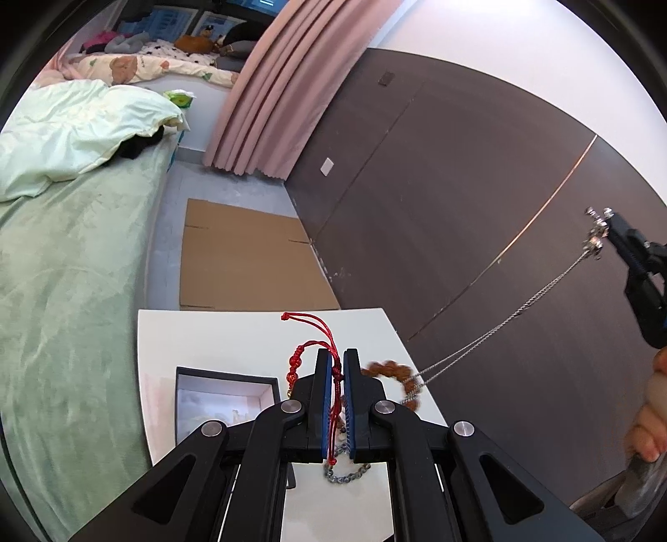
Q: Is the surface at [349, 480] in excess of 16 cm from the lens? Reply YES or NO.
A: YES
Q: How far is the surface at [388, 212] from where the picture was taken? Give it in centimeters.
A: It's 96.9 cm away.
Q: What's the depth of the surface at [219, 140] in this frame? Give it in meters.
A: It's 1.203 m away.
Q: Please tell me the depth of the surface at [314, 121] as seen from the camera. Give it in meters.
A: About 1.360 m from the camera.
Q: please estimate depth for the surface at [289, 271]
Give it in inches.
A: It's roughly 45.1 in from the lens.
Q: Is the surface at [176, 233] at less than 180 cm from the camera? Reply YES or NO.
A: YES
